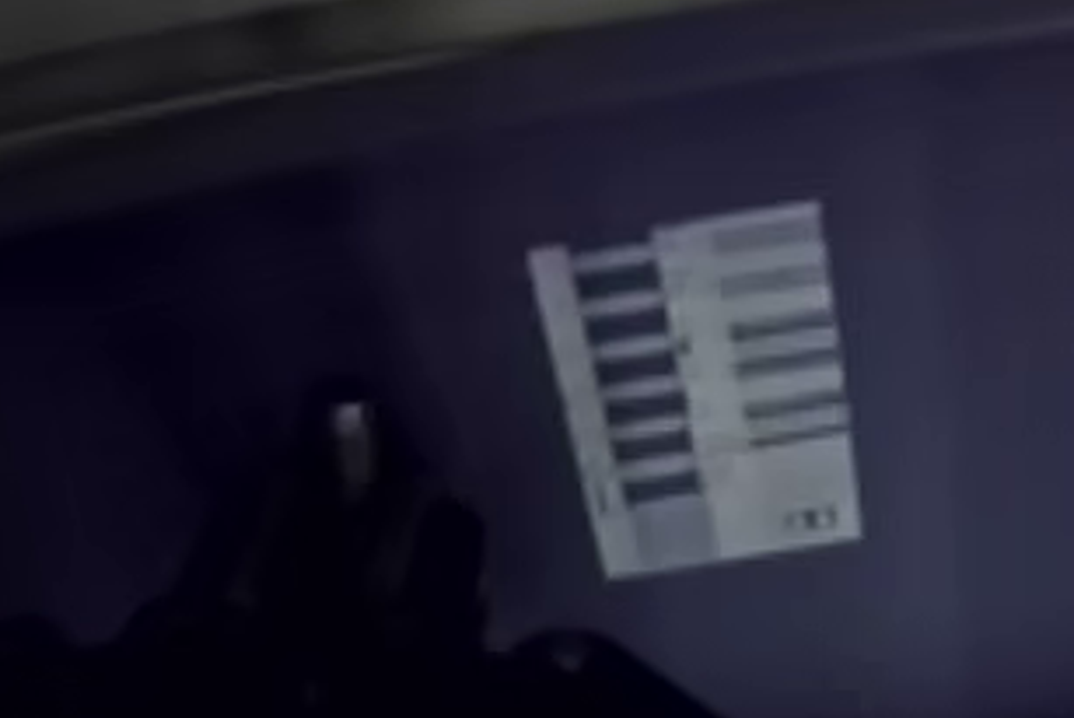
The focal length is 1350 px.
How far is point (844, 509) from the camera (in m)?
0.179
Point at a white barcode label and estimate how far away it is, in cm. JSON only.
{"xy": [687, 313], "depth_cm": 16.5}
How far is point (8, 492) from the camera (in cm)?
17.9
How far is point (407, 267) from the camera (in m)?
0.163
